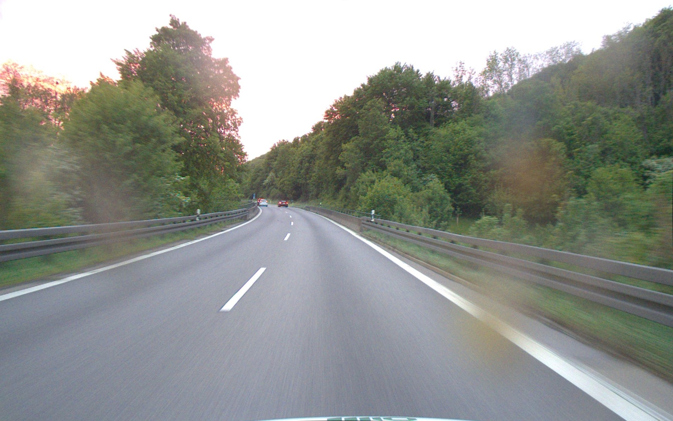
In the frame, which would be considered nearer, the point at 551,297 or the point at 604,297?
the point at 604,297

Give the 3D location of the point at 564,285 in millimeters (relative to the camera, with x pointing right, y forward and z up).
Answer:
(3209, 8167, -1078)

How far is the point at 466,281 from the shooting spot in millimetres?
12075

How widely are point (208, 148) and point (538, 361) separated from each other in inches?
1852

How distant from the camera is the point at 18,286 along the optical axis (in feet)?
35.6

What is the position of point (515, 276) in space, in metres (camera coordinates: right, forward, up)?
(3.35, 10.95, -1.29)

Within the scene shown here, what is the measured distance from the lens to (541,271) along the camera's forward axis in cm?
923

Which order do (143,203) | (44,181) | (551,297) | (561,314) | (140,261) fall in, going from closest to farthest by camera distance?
(561,314) < (551,297) < (140,261) < (44,181) < (143,203)

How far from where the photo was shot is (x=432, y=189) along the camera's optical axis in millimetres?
72825

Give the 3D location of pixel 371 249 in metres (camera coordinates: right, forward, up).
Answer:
(1.14, 21.58, -1.54)

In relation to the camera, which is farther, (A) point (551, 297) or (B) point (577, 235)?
(B) point (577, 235)

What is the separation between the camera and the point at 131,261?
16.1 m

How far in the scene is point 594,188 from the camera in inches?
2244

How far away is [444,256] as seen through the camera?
15411mm

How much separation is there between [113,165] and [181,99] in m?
33.8

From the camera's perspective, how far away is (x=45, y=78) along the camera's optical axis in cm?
7093

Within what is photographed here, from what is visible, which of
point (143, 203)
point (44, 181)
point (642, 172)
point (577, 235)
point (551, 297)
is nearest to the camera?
point (551, 297)

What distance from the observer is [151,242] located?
20.8 metres

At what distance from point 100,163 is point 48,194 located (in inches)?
198

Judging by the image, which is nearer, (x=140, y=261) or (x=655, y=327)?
(x=655, y=327)

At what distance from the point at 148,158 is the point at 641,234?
66.1 ft

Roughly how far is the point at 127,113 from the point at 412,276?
16910mm

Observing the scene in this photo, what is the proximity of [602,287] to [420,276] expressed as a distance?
625 cm
